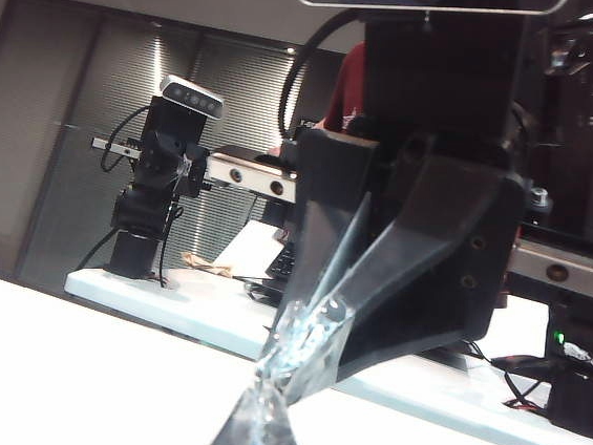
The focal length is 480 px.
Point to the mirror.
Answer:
[87,122]

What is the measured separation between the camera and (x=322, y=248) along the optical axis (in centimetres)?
13.8

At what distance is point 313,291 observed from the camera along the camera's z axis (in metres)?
0.13

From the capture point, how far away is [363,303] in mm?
123

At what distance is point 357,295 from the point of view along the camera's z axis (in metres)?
0.12

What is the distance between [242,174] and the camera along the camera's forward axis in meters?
0.22

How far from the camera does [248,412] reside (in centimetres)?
8.6

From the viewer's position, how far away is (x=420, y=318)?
147 mm

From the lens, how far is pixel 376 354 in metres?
0.14
